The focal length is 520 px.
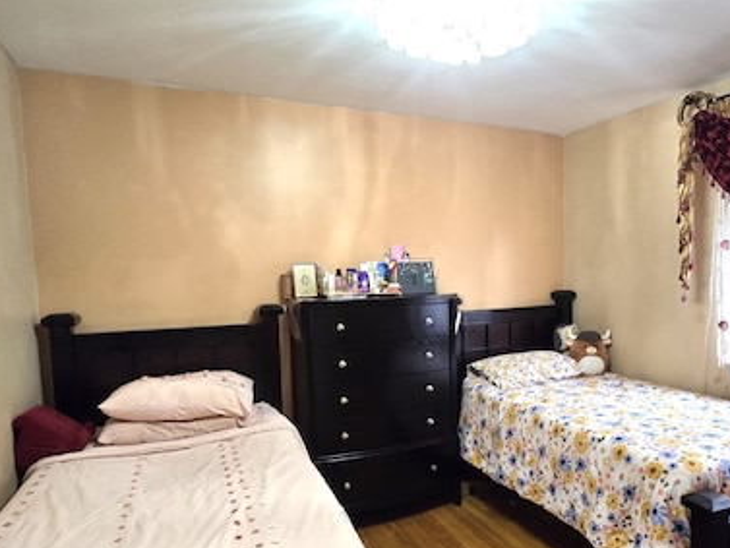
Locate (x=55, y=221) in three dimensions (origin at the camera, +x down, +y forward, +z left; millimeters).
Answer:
(-222, 2727, 1415)

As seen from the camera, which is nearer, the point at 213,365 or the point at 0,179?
the point at 0,179

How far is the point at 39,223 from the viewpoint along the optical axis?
271 centimetres

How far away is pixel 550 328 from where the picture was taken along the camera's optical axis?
3564mm

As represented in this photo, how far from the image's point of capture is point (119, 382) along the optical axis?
271cm

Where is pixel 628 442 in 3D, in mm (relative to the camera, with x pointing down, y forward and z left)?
(678, 1901, -1061)

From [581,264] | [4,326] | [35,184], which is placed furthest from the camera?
[581,264]

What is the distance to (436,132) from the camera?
133 inches

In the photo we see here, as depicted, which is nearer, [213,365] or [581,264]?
[213,365]

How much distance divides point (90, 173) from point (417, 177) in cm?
173

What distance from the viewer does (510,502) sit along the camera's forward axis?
2.67 meters

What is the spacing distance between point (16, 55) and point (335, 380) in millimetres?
1983

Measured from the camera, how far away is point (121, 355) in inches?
108

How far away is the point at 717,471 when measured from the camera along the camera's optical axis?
162 centimetres

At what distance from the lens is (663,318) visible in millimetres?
2846

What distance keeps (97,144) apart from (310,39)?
1.21 m

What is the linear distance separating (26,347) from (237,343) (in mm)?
887

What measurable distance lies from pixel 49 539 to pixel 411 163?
2572 mm

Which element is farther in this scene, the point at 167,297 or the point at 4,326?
the point at 167,297

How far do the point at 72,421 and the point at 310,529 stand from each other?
58.5 inches

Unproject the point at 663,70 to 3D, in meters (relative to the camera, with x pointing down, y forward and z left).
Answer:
(-0.99, 2.47, -1.48)

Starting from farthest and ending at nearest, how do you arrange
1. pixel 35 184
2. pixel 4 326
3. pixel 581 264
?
pixel 581 264, pixel 35 184, pixel 4 326

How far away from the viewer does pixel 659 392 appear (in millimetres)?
2597
